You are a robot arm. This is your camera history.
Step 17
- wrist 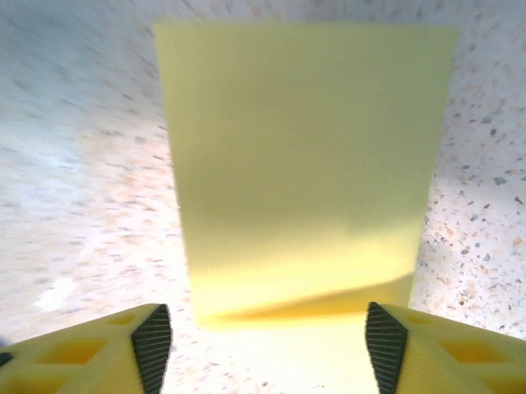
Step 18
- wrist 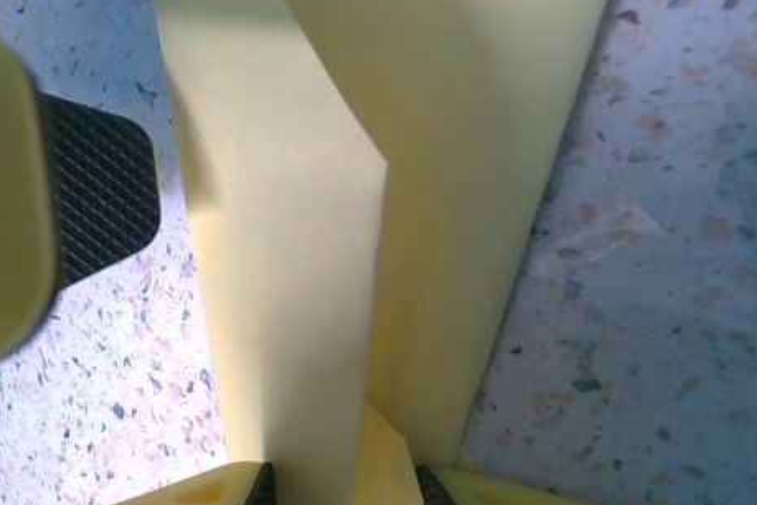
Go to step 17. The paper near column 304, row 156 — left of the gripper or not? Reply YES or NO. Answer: NO.
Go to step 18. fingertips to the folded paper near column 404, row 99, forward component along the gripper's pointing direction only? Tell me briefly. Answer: It's 0.6 inches.
